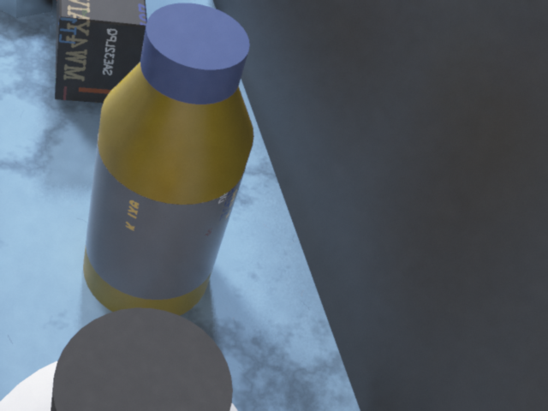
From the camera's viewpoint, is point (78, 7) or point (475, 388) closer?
point (475, 388)

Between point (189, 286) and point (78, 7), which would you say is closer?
point (189, 286)

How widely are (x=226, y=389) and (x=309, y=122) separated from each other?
198 millimetres

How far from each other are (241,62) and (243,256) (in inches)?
4.66

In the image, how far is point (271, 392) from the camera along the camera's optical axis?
287mm

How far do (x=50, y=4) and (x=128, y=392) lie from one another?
0.305 meters

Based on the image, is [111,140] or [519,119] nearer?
[519,119]

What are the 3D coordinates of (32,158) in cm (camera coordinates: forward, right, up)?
(33.1, -10.1, 2.0)

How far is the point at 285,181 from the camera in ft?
1.145

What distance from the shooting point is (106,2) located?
33.6 cm

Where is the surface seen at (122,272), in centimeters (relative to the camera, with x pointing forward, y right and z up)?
(27.3, -5.3, -2.3)

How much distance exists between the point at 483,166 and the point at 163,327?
111 millimetres

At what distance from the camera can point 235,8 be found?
0.402 metres

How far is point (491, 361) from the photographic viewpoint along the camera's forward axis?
0.707ft

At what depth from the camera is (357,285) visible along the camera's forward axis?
288mm

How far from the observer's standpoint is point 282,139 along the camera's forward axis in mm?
349

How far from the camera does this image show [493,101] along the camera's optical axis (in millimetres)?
209

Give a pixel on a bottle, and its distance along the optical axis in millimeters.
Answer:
(169, 163), 233 millimeters
